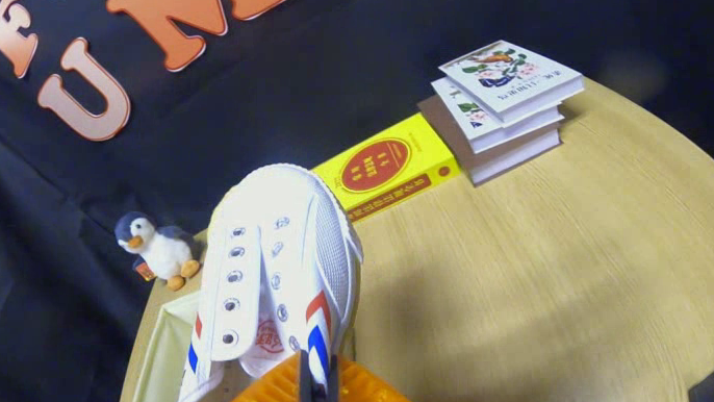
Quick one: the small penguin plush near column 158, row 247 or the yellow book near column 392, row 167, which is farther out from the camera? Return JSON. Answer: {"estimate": "small penguin plush"}
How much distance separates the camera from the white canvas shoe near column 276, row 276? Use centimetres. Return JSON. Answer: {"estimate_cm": 15.5}
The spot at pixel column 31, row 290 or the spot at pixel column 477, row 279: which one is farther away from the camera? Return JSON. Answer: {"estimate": "spot at pixel column 31, row 290"}
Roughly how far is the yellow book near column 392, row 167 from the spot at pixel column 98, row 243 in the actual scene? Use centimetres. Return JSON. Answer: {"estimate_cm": 106.7}
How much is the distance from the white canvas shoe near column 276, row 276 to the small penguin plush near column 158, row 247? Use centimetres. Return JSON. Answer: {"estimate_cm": 66.2}
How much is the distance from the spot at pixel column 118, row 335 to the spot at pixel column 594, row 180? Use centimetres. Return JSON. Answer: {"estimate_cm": 137.9}
